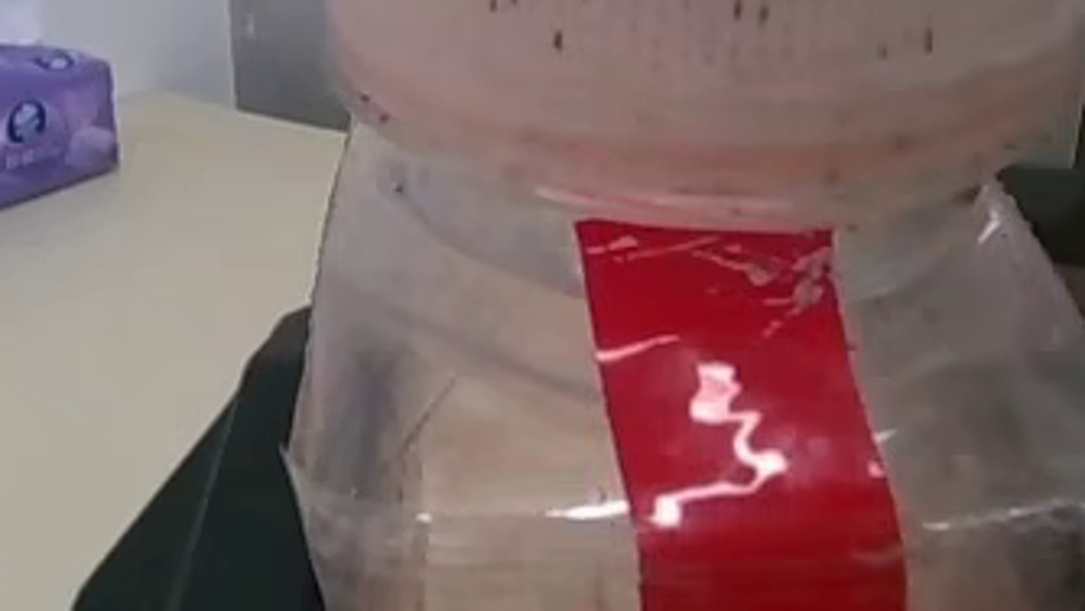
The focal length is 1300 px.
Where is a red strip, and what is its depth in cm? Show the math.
Pixel: (761, 495)
Endpoints: (643, 608), (905, 578)
Span in pixels = √((905 - 643)² + (608 - 578)²) = 264 px
Real span ≈ 1.1 cm
Depth = focal length × real span / span in pixels = 1300 × 1.1 / 264 = 5.4 cm
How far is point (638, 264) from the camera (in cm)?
6.1
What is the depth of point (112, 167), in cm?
68.4
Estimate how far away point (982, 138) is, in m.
0.062
